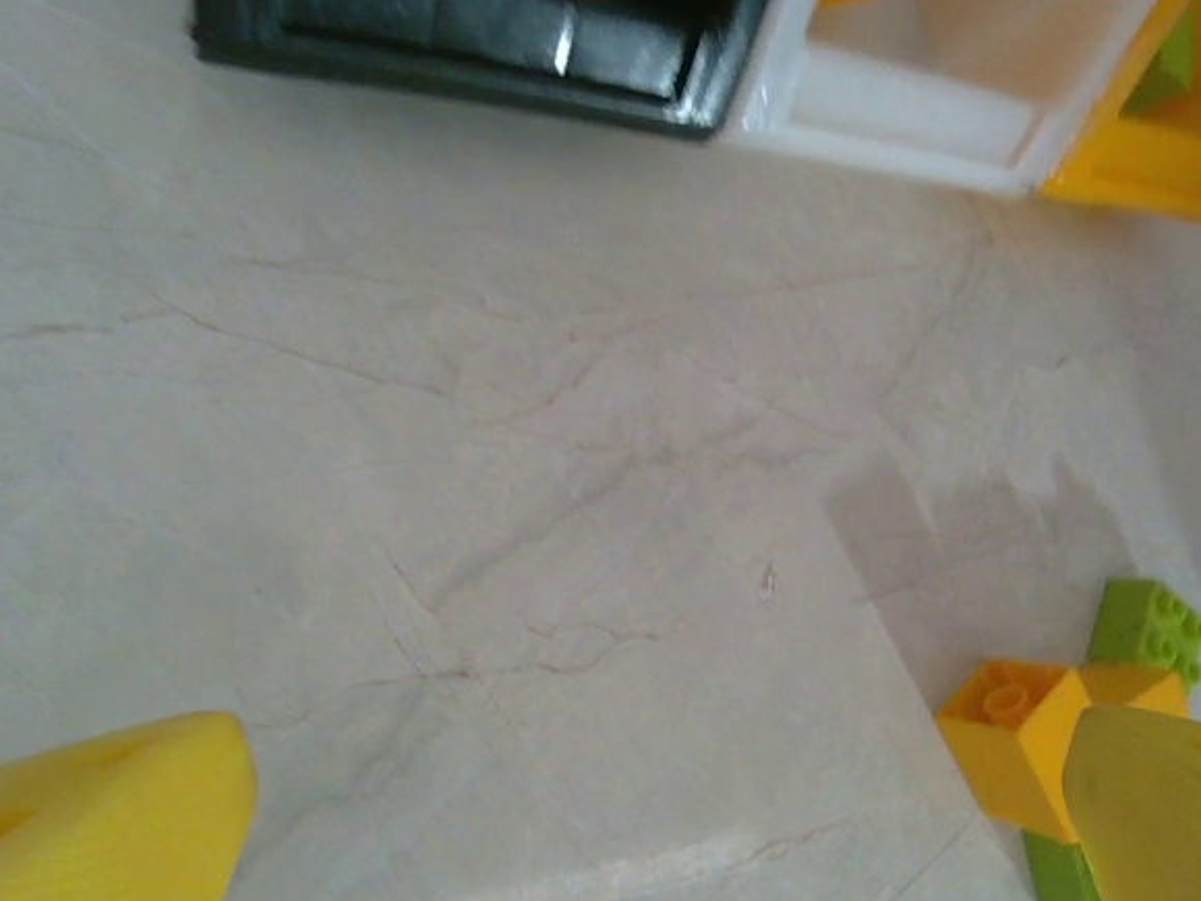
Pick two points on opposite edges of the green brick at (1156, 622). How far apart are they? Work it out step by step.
Real size ~ 2.8 cm
Edges: (1144, 663), (1167, 588)
Apparent size = sqrt((1167 - 1144)**2 + (663 - 588)**2) = 78 px
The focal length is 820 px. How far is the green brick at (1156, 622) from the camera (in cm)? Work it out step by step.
Depth = focal length * real size / apparent size = 820 * 2.8 / 78 = 29.4 cm
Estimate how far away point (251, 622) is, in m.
0.173
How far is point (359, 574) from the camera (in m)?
0.184
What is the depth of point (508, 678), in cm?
19.6
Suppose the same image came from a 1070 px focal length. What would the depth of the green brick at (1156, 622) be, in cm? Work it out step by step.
Depth = focal length * real size / apparent size = 1070 * 2.8 / 78 = 38.4 cm
